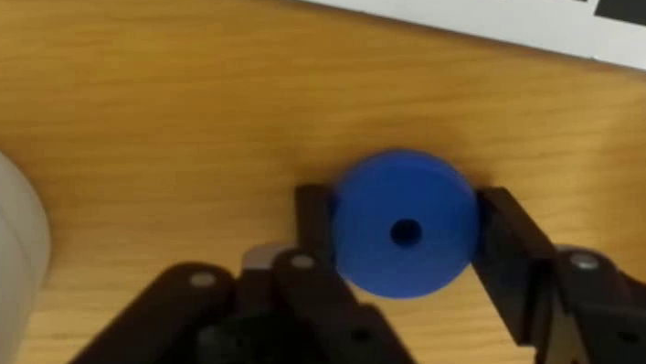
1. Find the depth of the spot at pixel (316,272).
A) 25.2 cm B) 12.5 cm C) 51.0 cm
B
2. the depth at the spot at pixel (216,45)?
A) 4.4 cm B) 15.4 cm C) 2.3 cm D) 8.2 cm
B
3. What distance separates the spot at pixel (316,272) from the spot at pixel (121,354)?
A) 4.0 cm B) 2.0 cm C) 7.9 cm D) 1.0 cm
A
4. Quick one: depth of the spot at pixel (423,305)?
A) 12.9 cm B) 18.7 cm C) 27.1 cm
B
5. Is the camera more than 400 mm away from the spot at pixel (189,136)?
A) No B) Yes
A
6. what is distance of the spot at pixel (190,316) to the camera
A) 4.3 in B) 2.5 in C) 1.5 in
A
